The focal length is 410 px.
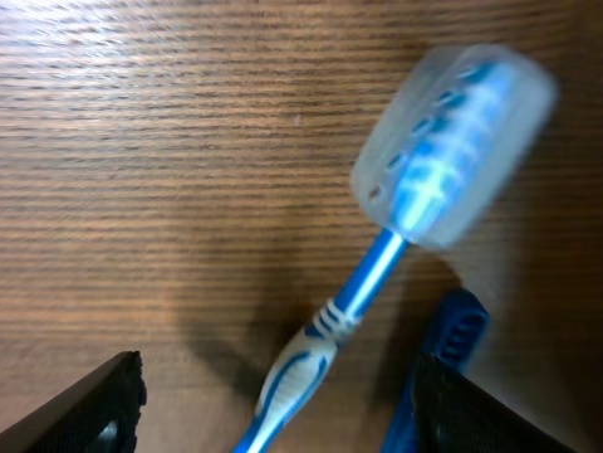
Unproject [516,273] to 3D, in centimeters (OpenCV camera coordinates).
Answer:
(5.6, 1.2, 10.9)

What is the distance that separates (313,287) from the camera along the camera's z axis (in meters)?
0.11

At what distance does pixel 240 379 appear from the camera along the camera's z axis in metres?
0.12

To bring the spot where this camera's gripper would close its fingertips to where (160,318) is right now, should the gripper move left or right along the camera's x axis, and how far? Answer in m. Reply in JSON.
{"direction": "left", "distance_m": 0.033}

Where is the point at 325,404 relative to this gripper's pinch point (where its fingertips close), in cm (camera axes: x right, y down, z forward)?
(1.4, 2.2, 3.3)

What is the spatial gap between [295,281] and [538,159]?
0.209 ft

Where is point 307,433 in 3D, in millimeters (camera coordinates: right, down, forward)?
(2, 68, 133)

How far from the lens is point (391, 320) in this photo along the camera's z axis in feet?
0.37

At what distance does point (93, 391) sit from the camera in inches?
2.77

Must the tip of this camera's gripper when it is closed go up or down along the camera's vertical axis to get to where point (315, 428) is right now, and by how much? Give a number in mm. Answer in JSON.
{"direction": "down", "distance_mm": 32}

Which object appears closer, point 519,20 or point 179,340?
point 519,20

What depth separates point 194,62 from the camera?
8.2 cm

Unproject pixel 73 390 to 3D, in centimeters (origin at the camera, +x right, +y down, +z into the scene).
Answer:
(-4.1, 2.9, 7.0)

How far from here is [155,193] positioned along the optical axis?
0.306 feet

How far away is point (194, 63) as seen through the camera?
82mm

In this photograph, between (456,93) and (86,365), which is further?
(86,365)

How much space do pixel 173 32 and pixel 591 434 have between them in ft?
0.57

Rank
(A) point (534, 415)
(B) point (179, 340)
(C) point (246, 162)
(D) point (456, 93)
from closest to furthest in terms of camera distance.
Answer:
(D) point (456, 93), (C) point (246, 162), (B) point (179, 340), (A) point (534, 415)

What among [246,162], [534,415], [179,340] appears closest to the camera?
[246,162]

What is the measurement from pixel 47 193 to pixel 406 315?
96mm

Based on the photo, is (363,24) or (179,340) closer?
(363,24)

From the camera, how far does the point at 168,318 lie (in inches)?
4.32

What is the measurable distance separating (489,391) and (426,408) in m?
0.05

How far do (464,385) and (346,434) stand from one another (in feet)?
0.24

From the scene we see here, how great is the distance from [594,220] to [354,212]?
0.06 metres

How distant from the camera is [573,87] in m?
0.09

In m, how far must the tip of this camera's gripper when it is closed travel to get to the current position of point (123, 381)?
0.03
